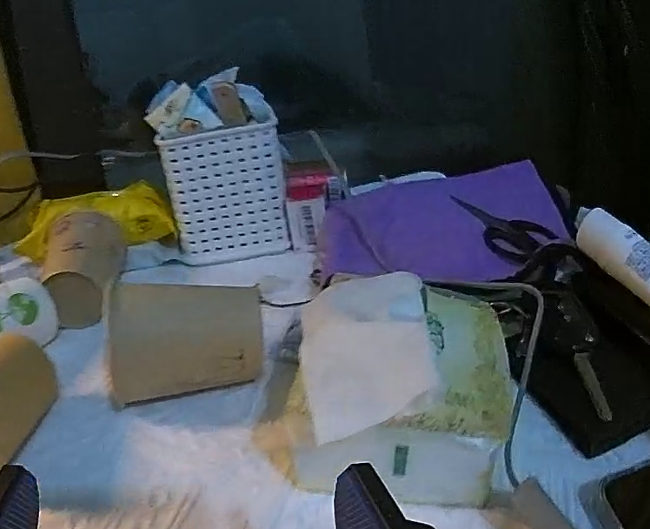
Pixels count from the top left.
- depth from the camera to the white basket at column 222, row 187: 438 millimeters.
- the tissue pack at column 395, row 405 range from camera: 199 millimeters.
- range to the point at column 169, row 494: 230 millimeters.
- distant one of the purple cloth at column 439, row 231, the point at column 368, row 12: The point at column 368, row 12.
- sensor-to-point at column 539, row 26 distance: 796 millimeters.
